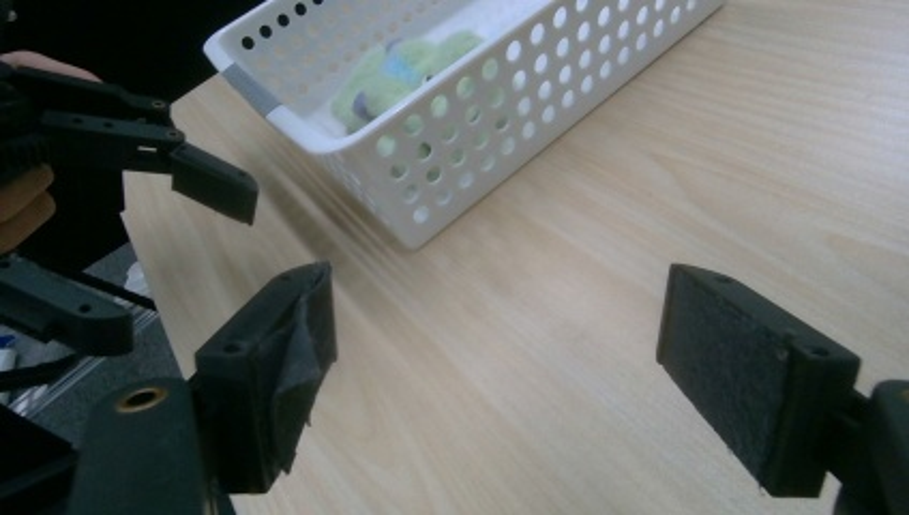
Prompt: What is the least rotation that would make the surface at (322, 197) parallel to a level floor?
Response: ~0 degrees

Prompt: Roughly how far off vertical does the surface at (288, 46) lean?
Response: ~4 degrees

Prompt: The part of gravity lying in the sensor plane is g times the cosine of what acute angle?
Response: ~50 degrees

